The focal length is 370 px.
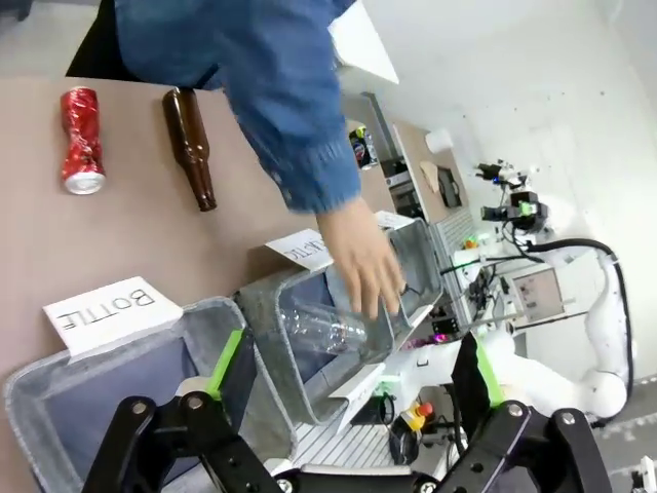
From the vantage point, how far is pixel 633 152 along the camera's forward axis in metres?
2.17

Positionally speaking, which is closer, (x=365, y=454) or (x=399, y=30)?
(x=365, y=454)

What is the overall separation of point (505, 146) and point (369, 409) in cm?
262.7

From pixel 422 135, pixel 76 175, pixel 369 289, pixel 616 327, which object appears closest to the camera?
pixel 76 175

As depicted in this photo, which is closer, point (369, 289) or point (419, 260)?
point (369, 289)

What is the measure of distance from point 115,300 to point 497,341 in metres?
0.83

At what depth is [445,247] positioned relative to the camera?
1789mm

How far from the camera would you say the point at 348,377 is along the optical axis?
644 mm

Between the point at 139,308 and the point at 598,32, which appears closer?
the point at 139,308

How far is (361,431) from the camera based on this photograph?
2.900 ft

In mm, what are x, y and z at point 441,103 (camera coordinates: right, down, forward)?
(904, -1379, 2875)

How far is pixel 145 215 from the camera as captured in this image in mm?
431

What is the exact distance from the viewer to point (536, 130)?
8.364 feet

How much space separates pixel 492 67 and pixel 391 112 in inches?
39.08

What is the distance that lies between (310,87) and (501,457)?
1.126 feet

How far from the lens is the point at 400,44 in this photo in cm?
273.0

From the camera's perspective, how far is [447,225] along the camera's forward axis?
188.9 centimetres

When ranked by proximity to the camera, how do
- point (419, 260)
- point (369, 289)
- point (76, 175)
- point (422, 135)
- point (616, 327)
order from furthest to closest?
point (422, 135)
point (419, 260)
point (616, 327)
point (369, 289)
point (76, 175)

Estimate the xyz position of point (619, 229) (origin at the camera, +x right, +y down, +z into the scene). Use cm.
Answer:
(229.1, -28.6, 237.8)

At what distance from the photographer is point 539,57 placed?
236.4 centimetres

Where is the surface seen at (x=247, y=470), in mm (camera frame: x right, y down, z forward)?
(-20, 48, 76)

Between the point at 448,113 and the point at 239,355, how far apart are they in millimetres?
3205

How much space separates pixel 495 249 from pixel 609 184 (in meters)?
1.41
